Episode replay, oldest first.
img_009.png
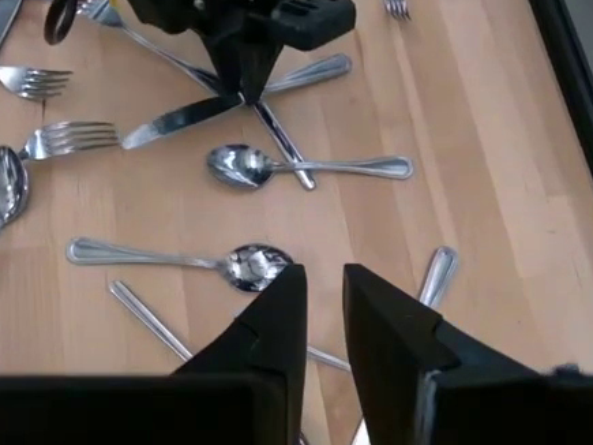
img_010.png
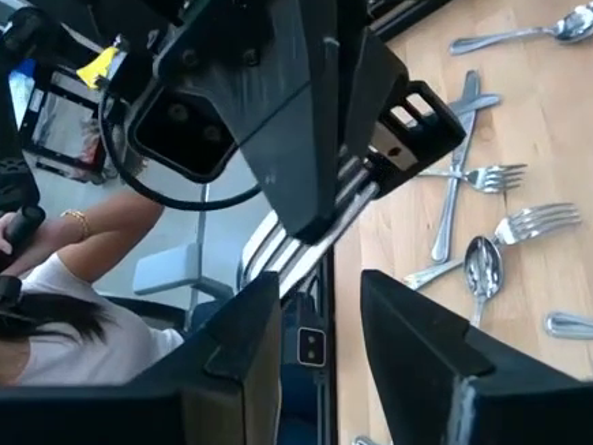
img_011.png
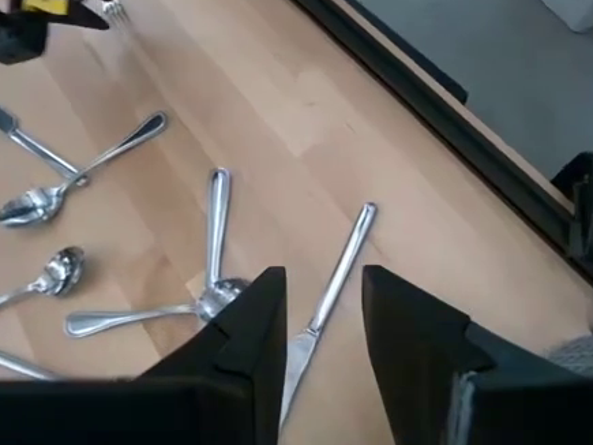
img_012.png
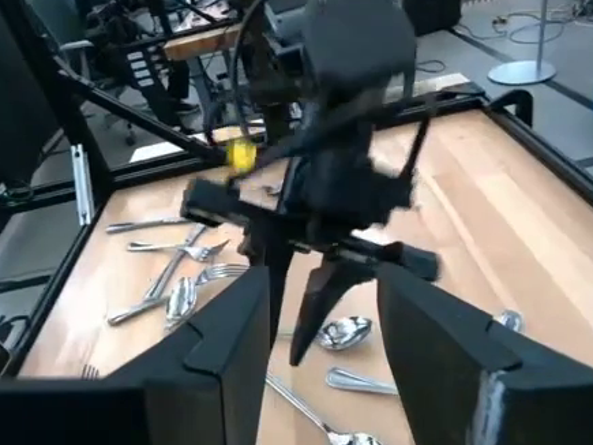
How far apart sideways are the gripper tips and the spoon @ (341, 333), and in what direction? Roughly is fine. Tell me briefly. Roughly 5 centimeters right for the spoon @ (341, 333).
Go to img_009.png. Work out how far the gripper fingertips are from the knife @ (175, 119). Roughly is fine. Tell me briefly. Approximately 31 centimeters.
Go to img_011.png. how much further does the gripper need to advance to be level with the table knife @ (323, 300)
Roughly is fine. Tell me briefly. Close to 20 centimeters.
